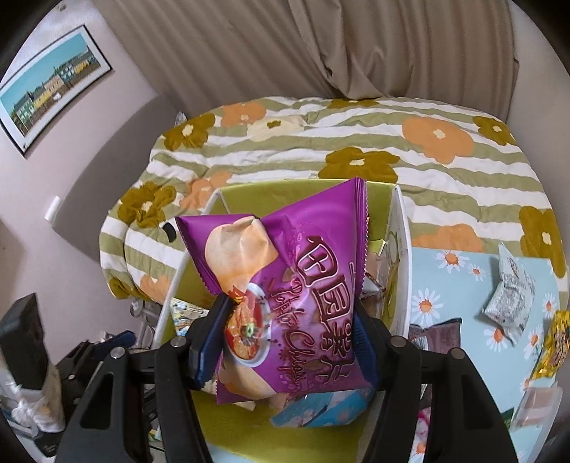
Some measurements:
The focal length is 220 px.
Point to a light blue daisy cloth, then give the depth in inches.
(460, 285), 10 in
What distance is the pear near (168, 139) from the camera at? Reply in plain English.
There isn't a pear in this view.
